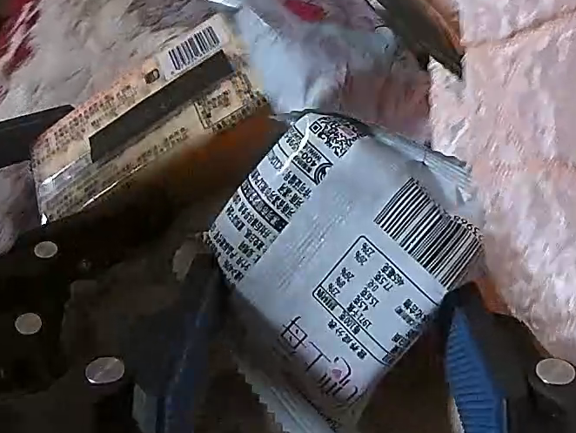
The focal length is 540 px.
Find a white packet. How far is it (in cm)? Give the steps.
Location: (350, 233)
Edge pixels: (233, 196), (418, 335)
Size in the image = √((418 − 233)² + (335 − 196)²) = 231 px
True size ≈ 4.8 cm
Depth = focal length × true size / size in the image = 540 × 4.8 / 231 = 11.2 cm
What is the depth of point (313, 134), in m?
0.11
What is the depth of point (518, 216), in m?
0.09
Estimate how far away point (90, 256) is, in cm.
14.6
